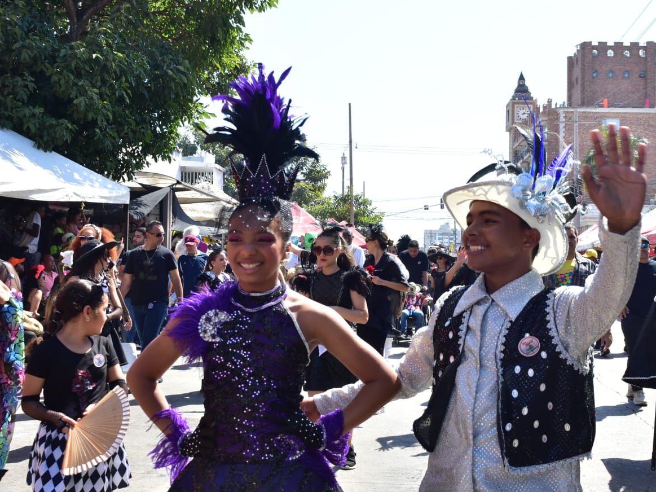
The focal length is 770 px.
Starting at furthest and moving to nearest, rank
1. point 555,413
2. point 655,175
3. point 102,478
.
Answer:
point 655,175, point 102,478, point 555,413

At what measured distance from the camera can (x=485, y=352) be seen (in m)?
2.53

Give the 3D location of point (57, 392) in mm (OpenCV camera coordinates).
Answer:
(-1374, 748, 3959)

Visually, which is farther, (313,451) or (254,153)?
(254,153)

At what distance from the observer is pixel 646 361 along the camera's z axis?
737cm

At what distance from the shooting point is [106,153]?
46.8 feet

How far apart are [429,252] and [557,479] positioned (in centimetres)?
1714

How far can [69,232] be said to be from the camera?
1190 centimetres

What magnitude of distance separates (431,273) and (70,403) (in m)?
13.9

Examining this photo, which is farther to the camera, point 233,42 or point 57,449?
point 233,42

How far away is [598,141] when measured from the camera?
2.22m

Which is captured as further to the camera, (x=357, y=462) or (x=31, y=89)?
(x=31, y=89)

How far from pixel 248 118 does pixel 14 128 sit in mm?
10191

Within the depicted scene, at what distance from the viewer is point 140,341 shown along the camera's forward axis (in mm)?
10204

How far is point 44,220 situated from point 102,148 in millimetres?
2342

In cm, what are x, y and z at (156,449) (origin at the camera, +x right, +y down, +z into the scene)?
(-60, 72, 271)

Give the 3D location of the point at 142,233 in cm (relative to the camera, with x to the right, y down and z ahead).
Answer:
(-293, -20, 1231)

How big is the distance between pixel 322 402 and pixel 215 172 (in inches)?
2074

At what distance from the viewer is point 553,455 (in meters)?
2.39

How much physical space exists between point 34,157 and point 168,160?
13.6 ft

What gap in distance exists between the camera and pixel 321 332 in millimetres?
2686

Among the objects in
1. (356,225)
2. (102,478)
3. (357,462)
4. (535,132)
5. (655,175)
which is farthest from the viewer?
(655,175)

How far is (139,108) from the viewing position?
14503 mm
